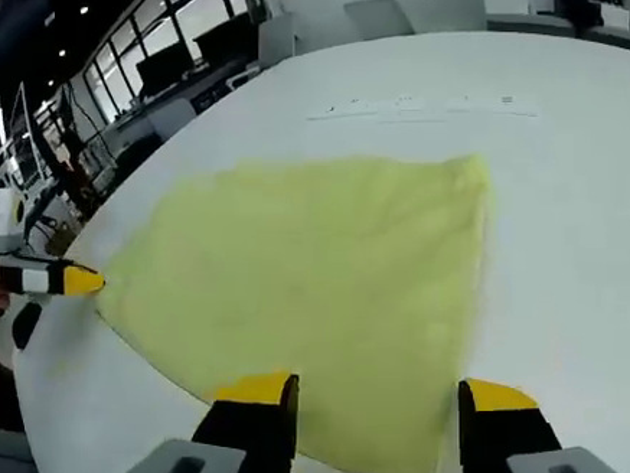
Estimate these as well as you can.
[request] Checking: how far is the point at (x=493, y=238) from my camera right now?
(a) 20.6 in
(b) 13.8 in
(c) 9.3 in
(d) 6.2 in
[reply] (d) 6.2 in
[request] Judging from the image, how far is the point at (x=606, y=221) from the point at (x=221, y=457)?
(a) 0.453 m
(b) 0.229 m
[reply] (b) 0.229 m
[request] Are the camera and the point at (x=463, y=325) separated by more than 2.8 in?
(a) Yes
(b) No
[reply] (a) Yes
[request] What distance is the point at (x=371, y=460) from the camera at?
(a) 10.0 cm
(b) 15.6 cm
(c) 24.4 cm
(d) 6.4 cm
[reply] (a) 10.0 cm
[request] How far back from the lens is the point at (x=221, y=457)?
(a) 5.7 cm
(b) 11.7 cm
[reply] (a) 5.7 cm
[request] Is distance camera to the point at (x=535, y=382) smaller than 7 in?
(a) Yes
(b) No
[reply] (a) Yes
